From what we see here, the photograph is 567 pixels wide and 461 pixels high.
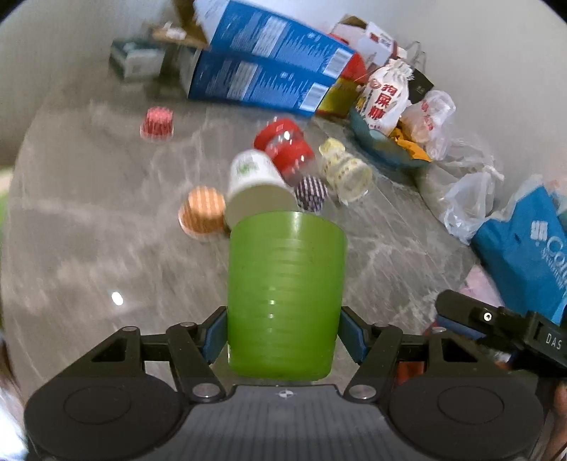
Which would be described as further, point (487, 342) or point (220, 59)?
point (220, 59)

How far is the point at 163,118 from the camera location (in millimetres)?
297

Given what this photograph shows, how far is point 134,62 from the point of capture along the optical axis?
35.6 cm

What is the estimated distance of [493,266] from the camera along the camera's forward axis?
1.699ft

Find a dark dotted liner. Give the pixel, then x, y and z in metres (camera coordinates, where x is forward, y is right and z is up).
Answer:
(312, 193), at (0.325, 0.036, 0.071)

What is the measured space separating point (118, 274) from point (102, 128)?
24.1 centimetres

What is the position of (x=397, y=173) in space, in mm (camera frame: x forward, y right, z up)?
(604, 288, 193)

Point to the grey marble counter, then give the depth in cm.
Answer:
(89, 248), 19.0 cm

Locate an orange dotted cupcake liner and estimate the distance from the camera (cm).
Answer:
(202, 211), 23.5 cm

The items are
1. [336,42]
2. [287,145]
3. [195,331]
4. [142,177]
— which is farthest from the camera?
[336,42]

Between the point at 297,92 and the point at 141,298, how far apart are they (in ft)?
1.690

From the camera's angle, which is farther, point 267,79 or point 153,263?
point 267,79

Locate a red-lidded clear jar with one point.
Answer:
[285, 150]

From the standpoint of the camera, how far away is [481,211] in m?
0.513

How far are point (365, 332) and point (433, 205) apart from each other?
0.558m

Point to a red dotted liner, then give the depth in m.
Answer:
(157, 121), 0.292 m

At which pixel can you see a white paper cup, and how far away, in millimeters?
(257, 188), 234 millimeters

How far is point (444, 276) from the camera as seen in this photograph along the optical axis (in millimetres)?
418

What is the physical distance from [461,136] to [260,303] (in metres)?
0.775

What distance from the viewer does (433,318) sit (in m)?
0.335

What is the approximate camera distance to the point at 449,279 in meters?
0.421

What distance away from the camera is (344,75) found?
0.539 m

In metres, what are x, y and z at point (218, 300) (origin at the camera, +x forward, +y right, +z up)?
(0.222, -0.056, -0.043)
